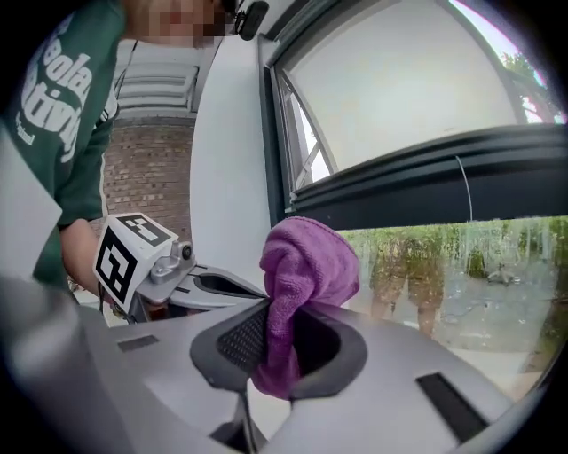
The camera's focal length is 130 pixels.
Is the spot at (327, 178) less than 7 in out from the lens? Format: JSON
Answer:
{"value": false}
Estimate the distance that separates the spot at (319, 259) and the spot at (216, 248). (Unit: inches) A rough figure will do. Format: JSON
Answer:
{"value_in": 14}
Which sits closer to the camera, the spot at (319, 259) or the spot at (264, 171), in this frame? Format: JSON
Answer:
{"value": "spot at (319, 259)"}
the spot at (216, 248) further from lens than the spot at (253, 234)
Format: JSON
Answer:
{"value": false}
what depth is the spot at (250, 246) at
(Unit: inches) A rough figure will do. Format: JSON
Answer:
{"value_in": 16}
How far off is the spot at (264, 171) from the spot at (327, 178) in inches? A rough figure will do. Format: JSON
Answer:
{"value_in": 10}
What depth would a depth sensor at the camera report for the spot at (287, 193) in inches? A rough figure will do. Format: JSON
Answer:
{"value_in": 16}
